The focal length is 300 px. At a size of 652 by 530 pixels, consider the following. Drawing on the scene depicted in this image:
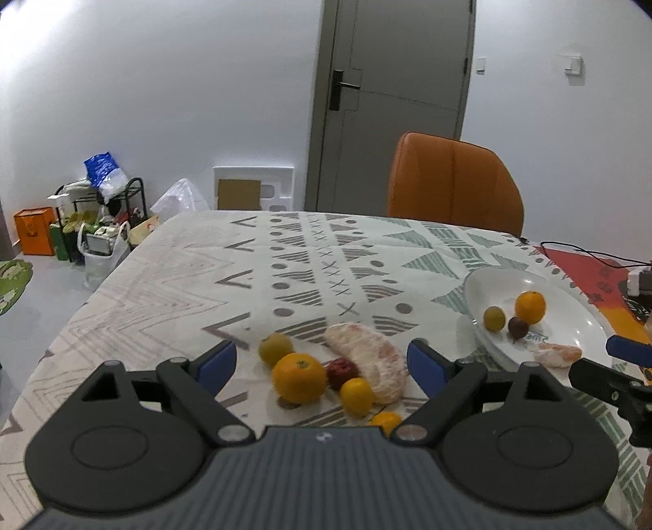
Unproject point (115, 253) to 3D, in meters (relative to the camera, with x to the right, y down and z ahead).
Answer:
(-1.079, -0.096, 1.308)

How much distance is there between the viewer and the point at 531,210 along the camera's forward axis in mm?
1063

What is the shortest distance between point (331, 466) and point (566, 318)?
1.291 ft

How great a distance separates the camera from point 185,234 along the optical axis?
41.9 cm

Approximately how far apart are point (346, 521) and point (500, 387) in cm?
7.0

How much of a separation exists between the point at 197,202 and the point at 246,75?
0.738 metres

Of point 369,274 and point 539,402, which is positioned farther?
point 369,274

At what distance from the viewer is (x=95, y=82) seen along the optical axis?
116.4cm

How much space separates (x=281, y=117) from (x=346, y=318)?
1497 mm

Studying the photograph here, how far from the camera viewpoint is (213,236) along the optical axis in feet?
1.371

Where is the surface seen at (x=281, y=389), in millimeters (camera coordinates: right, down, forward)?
(-29, 81, 199)

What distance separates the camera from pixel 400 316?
0.301m

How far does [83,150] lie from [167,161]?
66.7cm

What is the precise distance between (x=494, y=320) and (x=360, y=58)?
1.590 metres

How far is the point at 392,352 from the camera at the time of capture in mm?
236

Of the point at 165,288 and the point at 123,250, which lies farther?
the point at 123,250

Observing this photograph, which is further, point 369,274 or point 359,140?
point 359,140

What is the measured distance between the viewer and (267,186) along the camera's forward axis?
164.0 centimetres

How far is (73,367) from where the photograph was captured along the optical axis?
0.187m

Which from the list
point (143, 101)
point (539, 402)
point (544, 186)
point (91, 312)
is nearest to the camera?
point (539, 402)

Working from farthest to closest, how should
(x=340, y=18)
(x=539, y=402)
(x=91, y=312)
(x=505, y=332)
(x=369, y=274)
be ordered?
(x=340, y=18), (x=369, y=274), (x=505, y=332), (x=91, y=312), (x=539, y=402)

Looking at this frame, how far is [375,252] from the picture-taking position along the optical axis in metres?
0.413

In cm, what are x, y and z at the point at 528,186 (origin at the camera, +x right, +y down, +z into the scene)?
(89.8, -37.6, 106.6)
